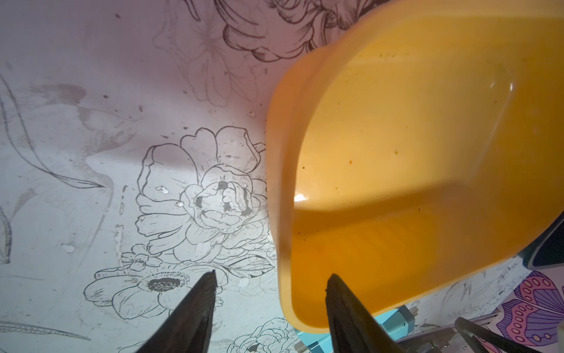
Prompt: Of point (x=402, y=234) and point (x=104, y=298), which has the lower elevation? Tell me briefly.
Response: Point (x=104, y=298) is lower.

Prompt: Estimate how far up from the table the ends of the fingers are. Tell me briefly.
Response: The drop is 2.5 inches.

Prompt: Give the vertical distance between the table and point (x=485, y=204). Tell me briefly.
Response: Its height is 0.9 inches.

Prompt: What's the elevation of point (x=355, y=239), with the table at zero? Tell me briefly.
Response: Its height is 0.8 inches.

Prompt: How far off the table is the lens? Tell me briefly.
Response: The camera is at 4.8 inches.

